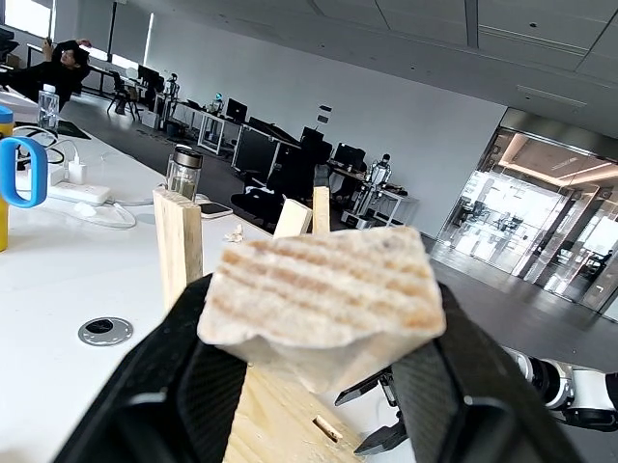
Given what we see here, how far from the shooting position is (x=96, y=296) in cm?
42.9

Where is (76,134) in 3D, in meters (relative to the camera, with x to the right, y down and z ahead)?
(-0.946, -0.470, 1.158)

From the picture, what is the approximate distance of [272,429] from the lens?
1.031 ft

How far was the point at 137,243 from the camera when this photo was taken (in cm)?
60.0

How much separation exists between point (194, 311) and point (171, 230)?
0.187m

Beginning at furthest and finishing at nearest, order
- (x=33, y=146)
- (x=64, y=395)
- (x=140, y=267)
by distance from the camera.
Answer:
1. (x=140, y=267)
2. (x=33, y=146)
3. (x=64, y=395)

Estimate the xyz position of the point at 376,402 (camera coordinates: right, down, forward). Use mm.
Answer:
(89, 219, 429)

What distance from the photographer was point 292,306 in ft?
0.202

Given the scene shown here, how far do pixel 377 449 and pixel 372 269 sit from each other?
32.8 cm

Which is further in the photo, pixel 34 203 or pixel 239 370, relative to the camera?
pixel 34 203

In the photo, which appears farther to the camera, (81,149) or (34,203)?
(81,149)

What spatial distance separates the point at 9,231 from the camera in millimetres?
491

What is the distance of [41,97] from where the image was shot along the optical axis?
37.81 inches

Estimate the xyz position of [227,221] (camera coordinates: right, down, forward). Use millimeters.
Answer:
(-267, -96, 883)

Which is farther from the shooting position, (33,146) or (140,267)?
(140,267)

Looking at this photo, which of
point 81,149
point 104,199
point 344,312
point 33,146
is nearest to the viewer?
point 344,312

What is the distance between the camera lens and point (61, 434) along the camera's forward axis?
0.260 meters

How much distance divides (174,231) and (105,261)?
38.3 centimetres

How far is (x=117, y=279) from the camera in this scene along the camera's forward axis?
479 millimetres

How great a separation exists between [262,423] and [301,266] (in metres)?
0.313

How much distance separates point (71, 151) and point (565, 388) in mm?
1342

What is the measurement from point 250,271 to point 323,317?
0.020 metres

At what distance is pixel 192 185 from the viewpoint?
727 mm
